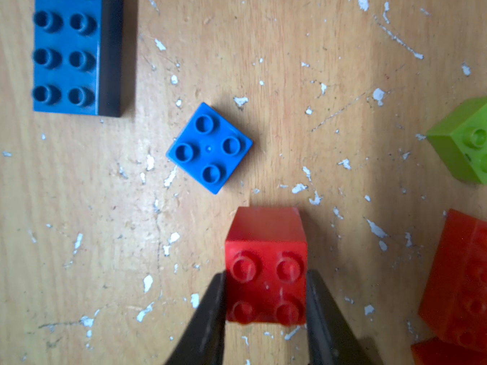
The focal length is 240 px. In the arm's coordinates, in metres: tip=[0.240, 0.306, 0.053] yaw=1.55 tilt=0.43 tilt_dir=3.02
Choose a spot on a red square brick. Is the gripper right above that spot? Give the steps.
Red square brick: at (266, 263)
Where the gripper would land: (259, 285)
Error right in the image ≈ 0.002 m
Error up in the image ≈ 0.011 m
Image right, in the arm's axes = (cos(yaw), sin(yaw)) = (cos(1.55), sin(1.55)) = (0.021, 1.000)
Image up, in the arm's axes = (-sin(yaw), cos(yaw)) = (-1.000, 0.021)
Move = error right · image right + error up · image up = 0.002 · (0.021, 1.000) + 0.011 · (-1.000, 0.021) = (-0.011, 0.002) m
New position = tip + move = (0.240, 0.306) + (-0.011, 0.002) = (0.229, 0.308) m
Length of the move = √((-0.011)² + 0.002²) = 0.011 m
Lined up (within 0.02 m)? 0.011 < 0.02, so yes
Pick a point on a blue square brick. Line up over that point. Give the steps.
Blue square brick: at (209, 147)
Where the gripper would land: (259, 285)
Error right in the image ≈ -0.024 m
Error up in the image ≈ 0.050 m
Image right, in the arm's axes = (cos(yaw), sin(yaw)) = (cos(1.55), sin(1.55)) = (0.021, 1.000)
Image up, in the arm's axes = (-sin(yaw), cos(yaw)) = (-1.000, 0.021)
Move = error right · image right + error up · image up = -0.024 · (0.021, 1.000) + 0.050 · (-1.000, 0.021) = (-0.051, -0.023) m
New position = tip + move = (0.240, 0.306) + (-0.051, -0.023) = (0.189, 0.283) m
Length of the move = √((-0.051)² + (-0.023)²) = 0.056 m
Already lined up (within 0.02 m)? 0.056 ≥ 0.02, so no
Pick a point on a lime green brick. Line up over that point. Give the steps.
Lime green brick: at (481, 138)
Where the gripper would land: (259, 285)
Error right in the image ≈ 0.109 m
Error up in the image ≈ 0.054 m
Image right, in the arm's axes = (cos(yaw), sin(yaw)) = (cos(1.55), sin(1.55)) = (0.021, 1.000)
Image up, in the arm's axes = (-sin(yaw), cos(yaw)) = (-1.000, 0.021)
Move = error right · image right + error up · image up = 0.109 · (0.021, 1.000) + 0.054 · (-1.000, 0.021) = (-0.052, 0.110) m
New position = tip + move = (0.240, 0.306) + (-0.052, 0.110) = (0.188, 0.416) m
Length of the move = √((-0.052)² + 0.110²) = 0.122 m
Already lined up (within 0.02 m)? 0.122 ≥ 0.02, so no
